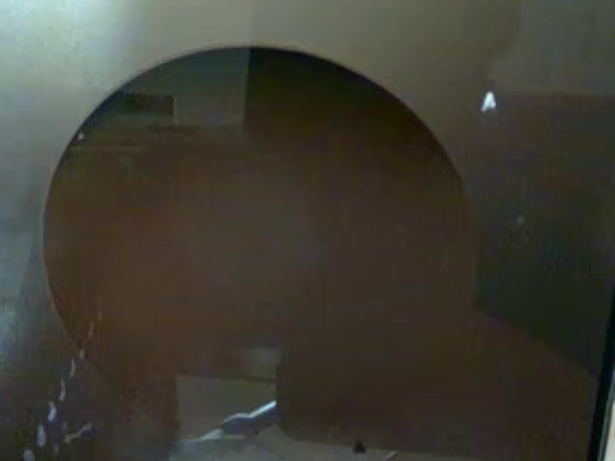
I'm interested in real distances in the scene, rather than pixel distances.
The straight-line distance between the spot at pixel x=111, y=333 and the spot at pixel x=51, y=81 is 3.1cm.
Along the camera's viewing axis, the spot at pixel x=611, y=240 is 8.0cm out.
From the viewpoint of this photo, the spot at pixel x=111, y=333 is 8.7cm away.
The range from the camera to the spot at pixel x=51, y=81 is 7.7cm.
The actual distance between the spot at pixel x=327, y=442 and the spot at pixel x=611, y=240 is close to 4.3cm.
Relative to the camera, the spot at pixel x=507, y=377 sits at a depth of 8.7cm.
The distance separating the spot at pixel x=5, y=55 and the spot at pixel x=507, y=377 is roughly 6.9cm.
